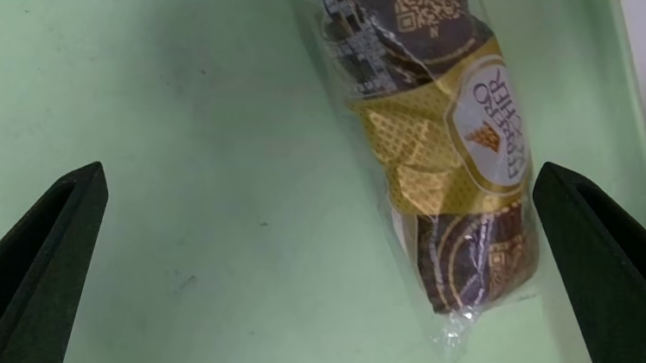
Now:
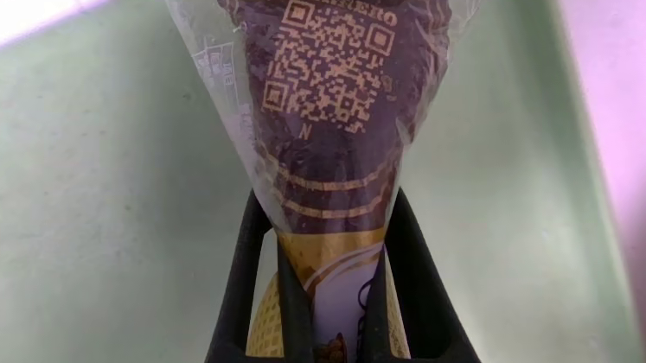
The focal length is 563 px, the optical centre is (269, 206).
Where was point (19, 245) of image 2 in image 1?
[110, 104]
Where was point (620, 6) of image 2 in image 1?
out of view
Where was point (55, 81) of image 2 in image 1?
out of view
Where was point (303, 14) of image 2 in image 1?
moved
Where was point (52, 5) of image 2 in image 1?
out of view
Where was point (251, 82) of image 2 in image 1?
moved
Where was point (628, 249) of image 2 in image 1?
out of view
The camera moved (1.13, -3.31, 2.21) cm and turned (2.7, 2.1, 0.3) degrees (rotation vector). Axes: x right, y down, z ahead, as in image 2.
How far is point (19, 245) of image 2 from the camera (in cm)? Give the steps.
Same point in image 1: (110, 104)
Lens distortion: small
With the camera's turn undone = (110, 104) rotated by (-2.7, -2.1, -0.3) degrees = (88, 131)
Parallax in y = 131 - 245 = -114 px
Pixels from centre = 131 - 206 = -75 px
Depth = (focal length × move down - pixels from centre × move ahead) / parallax = (563 × (-3.31) - (-75) × 2.21) / (-114) = (-1863.53 - (-165.75)) / (-114) = -1697.78 / (-114) = 14.9 cm
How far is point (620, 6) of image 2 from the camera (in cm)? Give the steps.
Same point in image 1: out of view, so can't triangulate
Estimated depth ≈ 15.0 cm
